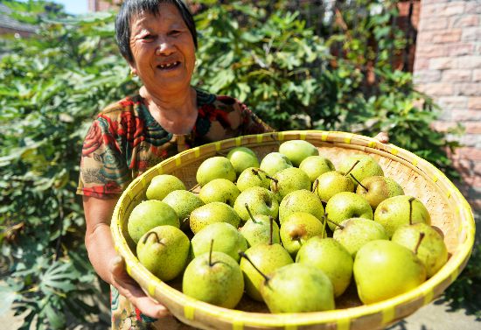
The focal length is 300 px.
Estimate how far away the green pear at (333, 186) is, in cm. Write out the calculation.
Opposite edges: (318, 196), (353, 181)
Physical size ≈ 7.2 cm
Apparent size = √((353 − 318)² + (196 − 181)²) = 38 px
Depth = focal length × physical size ÷ apparent size = 300 × 7.2 ÷ 38 = 56.8 cm
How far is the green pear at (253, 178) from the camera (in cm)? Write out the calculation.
Opposite edges: (236, 180), (269, 180)
Physical size ≈ 6.7 cm
Apparent size = 269 − 236 = 33 px
Depth = focal length × physical size ÷ apparent size = 300 × 6.7 ÷ 33 = 60.9 cm
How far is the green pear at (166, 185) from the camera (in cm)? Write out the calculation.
Opposite edges: (145, 196), (181, 181)
Physical size ≈ 7.5 cm
Apparent size = √((181 − 145)² + (196 − 181)²) = 39 px
Depth = focal length × physical size ÷ apparent size = 300 × 7.5 ÷ 39 = 57.7 cm
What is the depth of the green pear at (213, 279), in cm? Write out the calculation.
Opposite edges: (182, 279), (243, 279)
Physical size ≈ 7.7 cm
Apparent size = 243 − 182 = 61 px
Depth = focal length × physical size ÷ apparent size = 300 × 7.7 ÷ 61 = 37.9 cm
